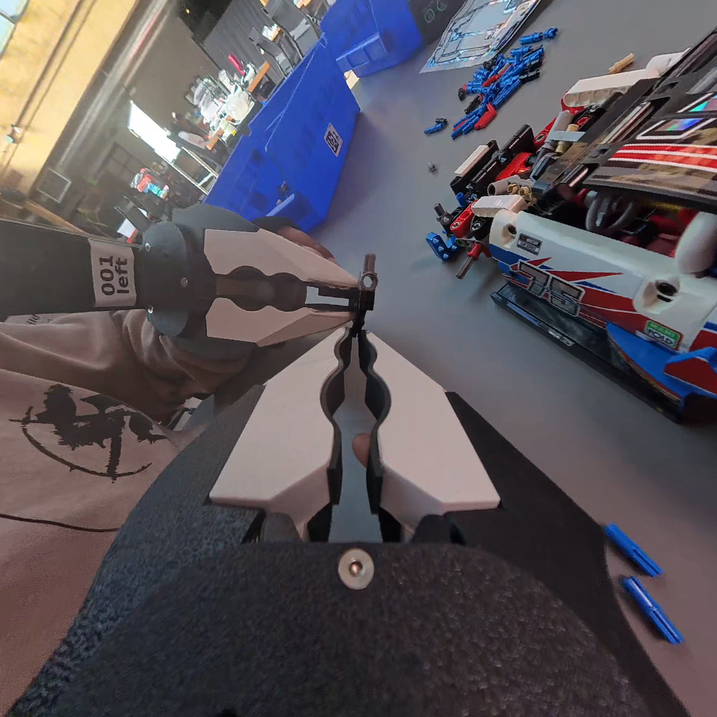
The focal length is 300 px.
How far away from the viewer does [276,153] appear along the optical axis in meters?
0.332

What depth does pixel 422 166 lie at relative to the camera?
29.9 cm

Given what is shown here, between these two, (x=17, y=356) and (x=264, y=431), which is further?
(x=17, y=356)

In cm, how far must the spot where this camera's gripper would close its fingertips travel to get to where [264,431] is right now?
8.4

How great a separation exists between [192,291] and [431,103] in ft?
1.159

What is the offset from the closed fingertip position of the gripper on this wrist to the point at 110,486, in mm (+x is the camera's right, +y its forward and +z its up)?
(-187, 74, -111)

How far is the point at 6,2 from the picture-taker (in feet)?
12.376

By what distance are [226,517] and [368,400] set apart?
0.062 meters

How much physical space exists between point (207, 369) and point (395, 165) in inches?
12.12

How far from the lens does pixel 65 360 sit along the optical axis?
0.302m

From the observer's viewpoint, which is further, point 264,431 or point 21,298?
point 21,298

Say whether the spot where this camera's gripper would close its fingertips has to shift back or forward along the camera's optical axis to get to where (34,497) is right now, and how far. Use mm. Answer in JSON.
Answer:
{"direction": "forward", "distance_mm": 44}

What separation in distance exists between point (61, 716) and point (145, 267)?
0.221 metres

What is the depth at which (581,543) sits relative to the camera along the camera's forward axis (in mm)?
57

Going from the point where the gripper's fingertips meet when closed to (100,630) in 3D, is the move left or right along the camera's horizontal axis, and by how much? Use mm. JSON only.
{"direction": "left", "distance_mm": 39}

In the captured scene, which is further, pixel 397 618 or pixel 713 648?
pixel 713 648

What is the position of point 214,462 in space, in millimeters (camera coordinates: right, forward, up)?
(-34, 71, -25)

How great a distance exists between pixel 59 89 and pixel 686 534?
731.8 cm

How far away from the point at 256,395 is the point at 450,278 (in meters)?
0.165

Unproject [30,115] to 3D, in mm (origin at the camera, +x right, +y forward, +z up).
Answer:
(-4779, 4377, 3534)

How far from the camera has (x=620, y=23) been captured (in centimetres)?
21.1

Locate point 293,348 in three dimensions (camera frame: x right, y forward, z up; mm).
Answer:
(-66, 307, 10)

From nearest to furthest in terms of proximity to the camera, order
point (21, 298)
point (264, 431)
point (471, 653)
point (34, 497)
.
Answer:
point (471, 653)
point (264, 431)
point (21, 298)
point (34, 497)

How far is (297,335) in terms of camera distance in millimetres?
164

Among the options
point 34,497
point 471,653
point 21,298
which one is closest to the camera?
point 471,653

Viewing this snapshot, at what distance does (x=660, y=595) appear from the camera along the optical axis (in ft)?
0.307

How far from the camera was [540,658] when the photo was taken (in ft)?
0.134
